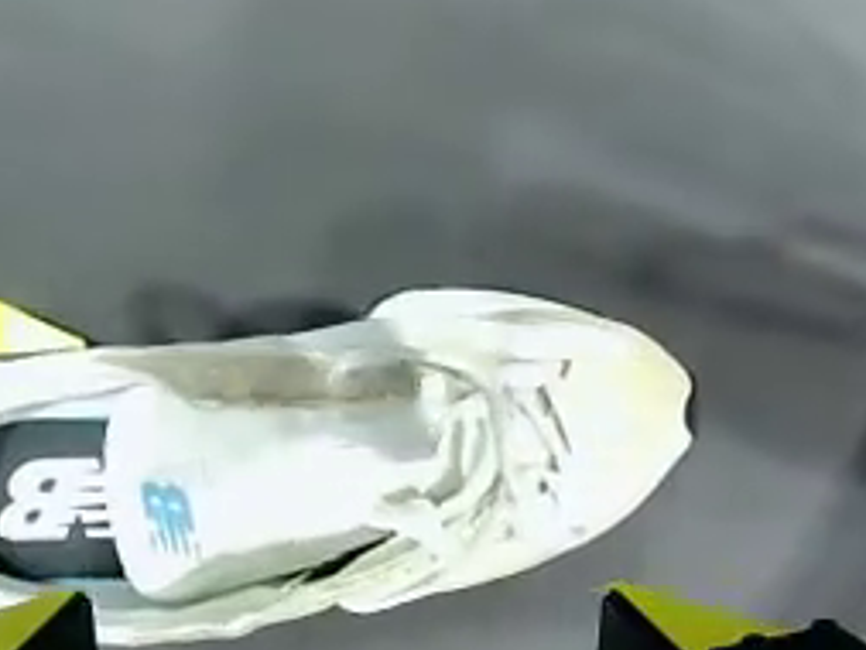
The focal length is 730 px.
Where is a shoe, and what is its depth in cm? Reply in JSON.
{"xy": [333, 449], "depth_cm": 20.3}
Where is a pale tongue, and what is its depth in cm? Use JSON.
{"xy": [224, 528], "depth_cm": 19.8}
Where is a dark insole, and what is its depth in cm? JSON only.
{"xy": [18, 494], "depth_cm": 22.8}
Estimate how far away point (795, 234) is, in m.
0.308
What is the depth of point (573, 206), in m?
0.294
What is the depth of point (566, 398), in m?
0.222
